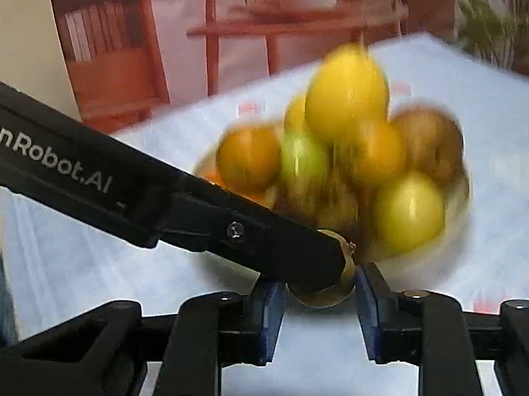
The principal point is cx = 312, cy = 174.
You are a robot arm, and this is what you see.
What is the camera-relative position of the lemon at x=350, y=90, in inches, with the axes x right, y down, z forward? (0.8, -1.5, 10.9)
